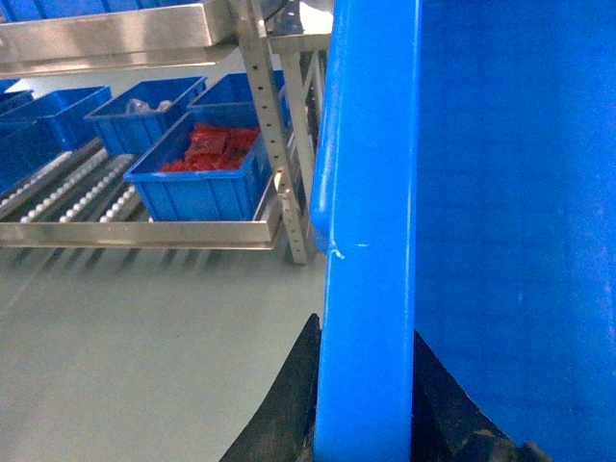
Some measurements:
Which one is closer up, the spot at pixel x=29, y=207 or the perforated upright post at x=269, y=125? perforated upright post at x=269, y=125
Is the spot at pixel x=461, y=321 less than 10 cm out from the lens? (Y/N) N
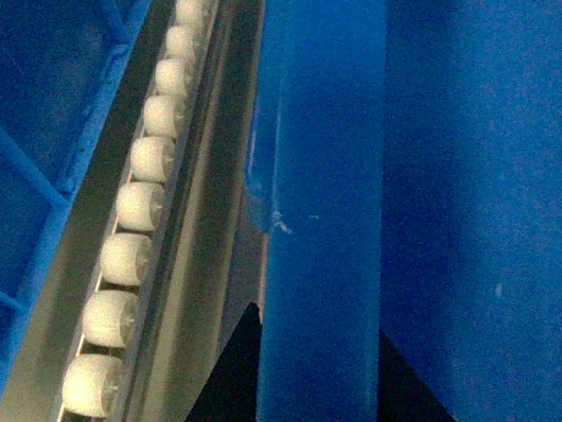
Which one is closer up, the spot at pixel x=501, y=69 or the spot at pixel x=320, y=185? spot at pixel x=320, y=185
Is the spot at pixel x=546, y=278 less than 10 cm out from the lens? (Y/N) N
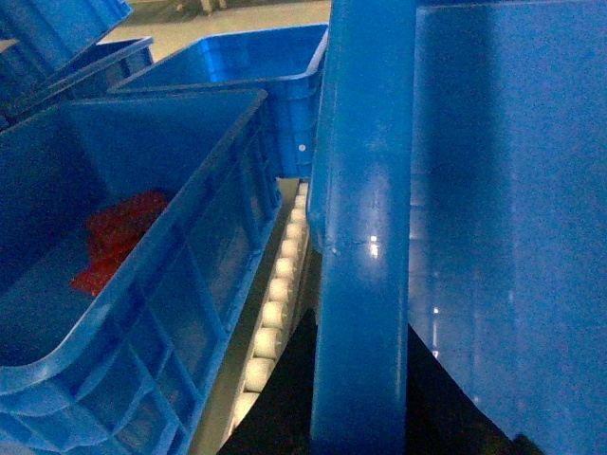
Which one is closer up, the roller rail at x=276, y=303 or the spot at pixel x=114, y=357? spot at pixel x=114, y=357
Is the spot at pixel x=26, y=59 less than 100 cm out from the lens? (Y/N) Y
